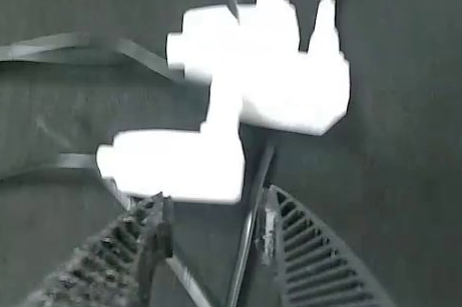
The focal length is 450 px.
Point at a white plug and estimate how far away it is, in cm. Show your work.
Pixel: (294, 89)
Edges: (216, 6), (347, 105)
Apparent size = sqrt((347 - 216)**2 + (105 - 6)**2) = 164 px
Real size ~ 7.0 cm
Distance from the camera = focal length * real size / apparent size = 450 * 7.0 / 164 = 19.2 cm
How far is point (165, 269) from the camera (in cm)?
18.9
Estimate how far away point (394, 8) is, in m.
0.219
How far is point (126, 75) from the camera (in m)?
0.209
